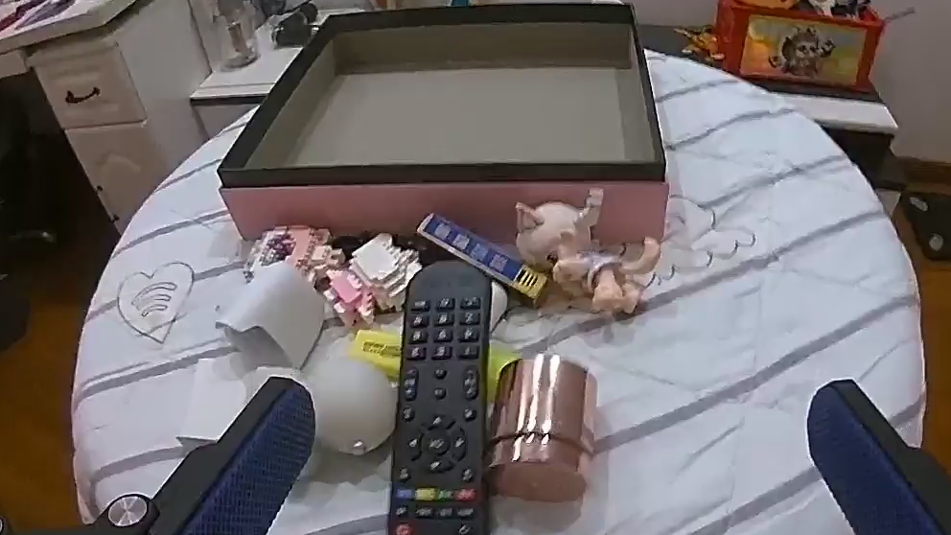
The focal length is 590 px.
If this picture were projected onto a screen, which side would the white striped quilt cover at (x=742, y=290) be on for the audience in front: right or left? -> right
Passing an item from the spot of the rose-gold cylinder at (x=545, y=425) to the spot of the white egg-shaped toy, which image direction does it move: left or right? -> left
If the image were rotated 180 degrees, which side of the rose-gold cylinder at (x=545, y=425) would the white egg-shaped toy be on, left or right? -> right
